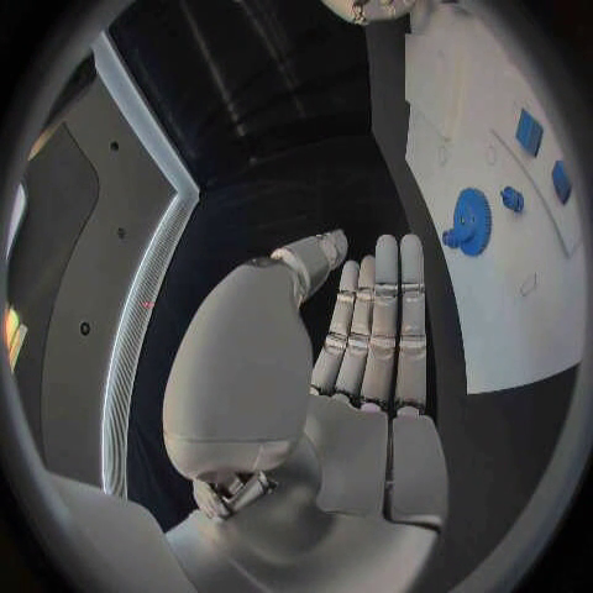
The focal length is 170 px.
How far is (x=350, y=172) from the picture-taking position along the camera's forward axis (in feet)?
2.492

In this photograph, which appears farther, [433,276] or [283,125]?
[283,125]

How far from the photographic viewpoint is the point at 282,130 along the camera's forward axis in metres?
0.868

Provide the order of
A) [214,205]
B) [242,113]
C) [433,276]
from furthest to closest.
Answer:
[214,205], [242,113], [433,276]

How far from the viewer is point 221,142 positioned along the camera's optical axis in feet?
3.084

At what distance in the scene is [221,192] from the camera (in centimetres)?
115.3

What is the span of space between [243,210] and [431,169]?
3.260 ft

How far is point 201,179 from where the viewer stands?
1216 millimetres

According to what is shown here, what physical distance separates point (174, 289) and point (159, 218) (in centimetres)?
55.3

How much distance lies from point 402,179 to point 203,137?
1.298 meters

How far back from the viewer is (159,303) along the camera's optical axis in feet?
3.647

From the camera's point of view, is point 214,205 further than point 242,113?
Yes

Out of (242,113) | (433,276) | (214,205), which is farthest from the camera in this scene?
(214,205)

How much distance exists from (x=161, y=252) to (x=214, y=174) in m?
0.697

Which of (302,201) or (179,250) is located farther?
(179,250)

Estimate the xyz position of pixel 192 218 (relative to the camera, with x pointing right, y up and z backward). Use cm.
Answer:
(-93.3, 55.9, -124.2)

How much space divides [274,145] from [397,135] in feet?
3.079

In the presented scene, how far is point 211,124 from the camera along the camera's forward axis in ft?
2.664

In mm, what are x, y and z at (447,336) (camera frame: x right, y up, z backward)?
(243, -51, -211)

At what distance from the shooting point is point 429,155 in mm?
188

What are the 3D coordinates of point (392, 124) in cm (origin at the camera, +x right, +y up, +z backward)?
(22.9, 34.2, -29.3)

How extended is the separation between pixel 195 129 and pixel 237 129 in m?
0.324

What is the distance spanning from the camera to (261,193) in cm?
95.6
